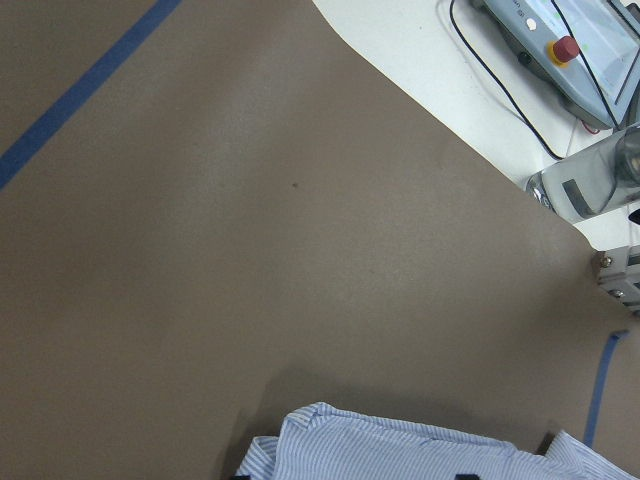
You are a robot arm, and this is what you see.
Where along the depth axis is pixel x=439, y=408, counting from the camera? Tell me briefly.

The camera is separated from pixel x=439, y=408 by 28.6 cm.

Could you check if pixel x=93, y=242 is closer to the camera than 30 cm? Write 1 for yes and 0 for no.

1

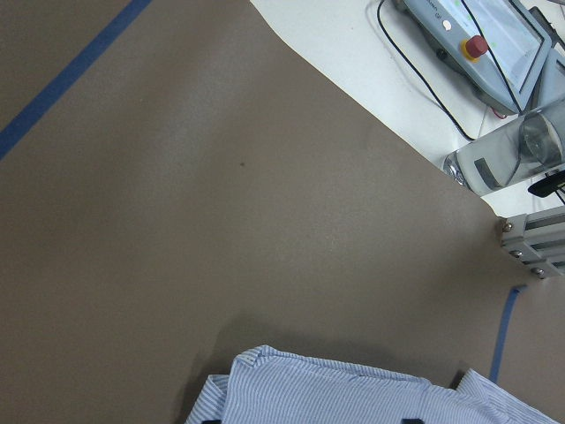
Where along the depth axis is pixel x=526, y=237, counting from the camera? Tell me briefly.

The camera is separated from pixel x=526, y=237 by 36.8 cm.

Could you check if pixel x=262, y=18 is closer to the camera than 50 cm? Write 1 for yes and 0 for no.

1

